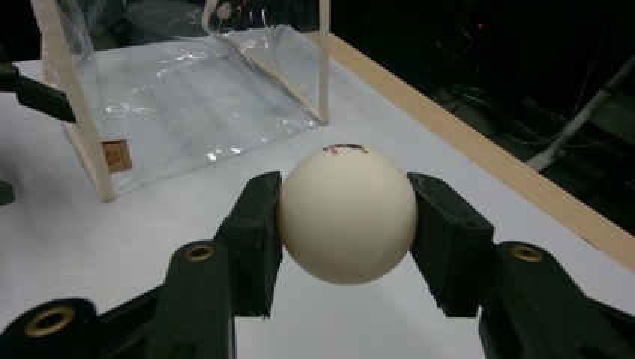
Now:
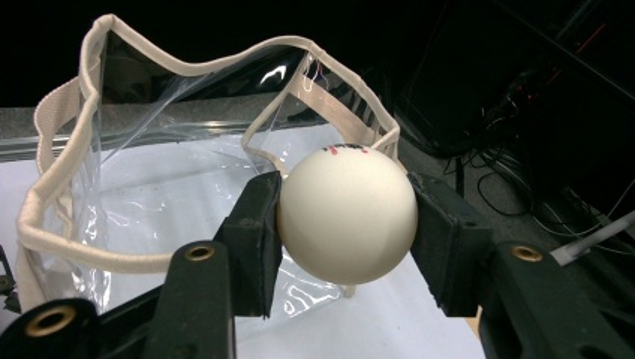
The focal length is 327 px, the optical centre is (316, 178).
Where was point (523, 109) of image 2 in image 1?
[477, 40]
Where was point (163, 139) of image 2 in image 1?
[135, 43]
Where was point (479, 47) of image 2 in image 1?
out of view
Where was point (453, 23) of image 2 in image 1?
out of view
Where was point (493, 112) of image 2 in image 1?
[451, 47]
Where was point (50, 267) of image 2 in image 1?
out of view
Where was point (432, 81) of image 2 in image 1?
[386, 25]
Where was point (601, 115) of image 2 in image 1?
[545, 20]
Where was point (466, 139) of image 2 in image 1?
[430, 77]
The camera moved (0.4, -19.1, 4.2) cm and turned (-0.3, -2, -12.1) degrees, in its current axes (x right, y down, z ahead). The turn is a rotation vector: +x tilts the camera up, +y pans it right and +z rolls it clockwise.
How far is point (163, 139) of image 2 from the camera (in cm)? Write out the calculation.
In image 1: (135, 43)
Lens distortion: small
With the camera's turn undone = (135, 43) rotated by (0.3, 2, 12.1) degrees = (181, 10)
Parallax in y = 10 - 139 = -129 px
Pixels from centre = 10 - 178 = -168 px
Depth = (focal length * move down - pixels from centre * move ahead) / parallax = (327 * (-19.1) - (-168) * 4.2) / (-129) = (-6245.7 - (-705.6)) / (-129) = -5540.1 / (-129) = 42.9 cm
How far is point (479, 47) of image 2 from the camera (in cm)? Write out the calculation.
In image 1: out of view, so can't triangulate
Estimated depth ~ 123.6 cm
